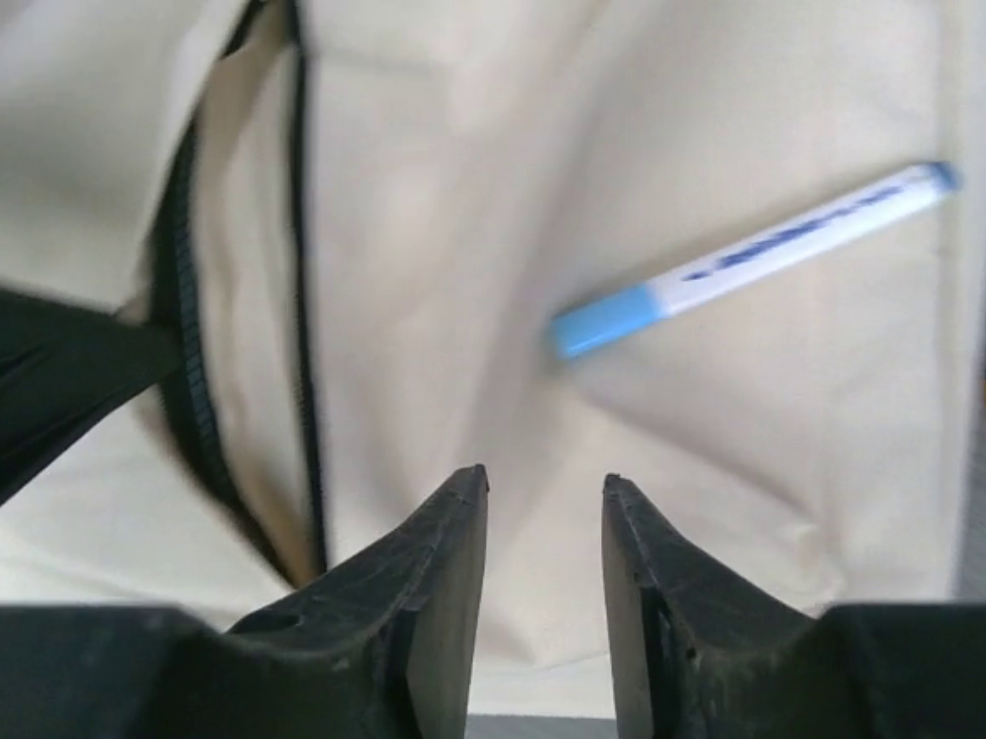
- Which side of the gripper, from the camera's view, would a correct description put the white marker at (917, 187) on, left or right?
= right
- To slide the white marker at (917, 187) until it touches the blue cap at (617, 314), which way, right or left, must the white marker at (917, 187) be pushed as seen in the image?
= left
